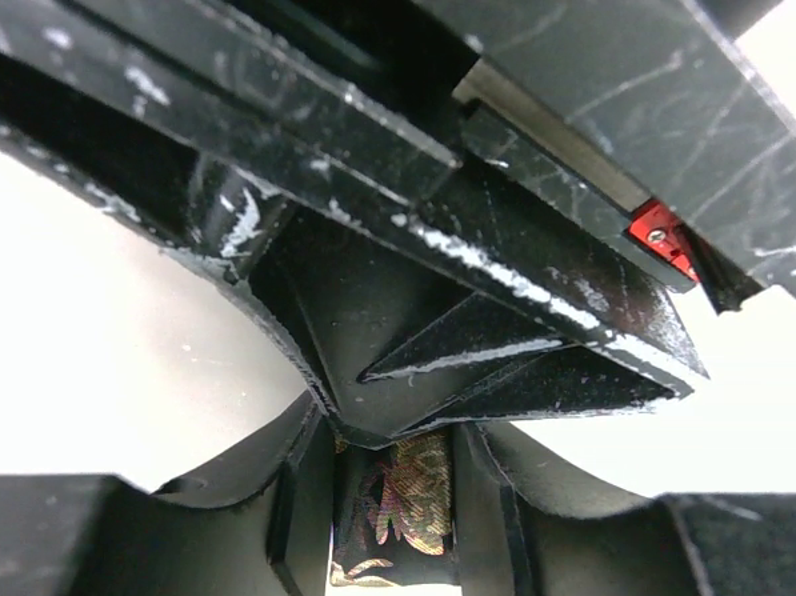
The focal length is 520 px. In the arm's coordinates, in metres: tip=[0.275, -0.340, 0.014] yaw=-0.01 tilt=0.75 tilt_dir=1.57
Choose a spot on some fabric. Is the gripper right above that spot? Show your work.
Fabric: at (392, 540)
Where the gripper would land: (392, 387)
Gap right in the image ≈ 0.000 m
Gap up in the image ≈ -0.035 m
Image right, in the arm's axes = (cos(yaw), sin(yaw)) = (cos(-0.01), sin(-0.01)) = (1.000, -0.010)
Image up, in the arm's axes = (-sin(yaw), cos(yaw)) = (0.010, 1.000)
Move = gap right × image right + gap up × image up = 0.000 × (1.000, -0.010) + (-0.035) × (0.010, 1.000) = (0.000, -0.035) m
New position = tip + move = (0.275, -0.340) + (0.000, -0.035) = (0.275, -0.375) m
Length of the move = √(0.000² + (-0.035)²) = 0.035 m
Lined up (within 0.02 m)? 0.035 ≥ 0.02, so no
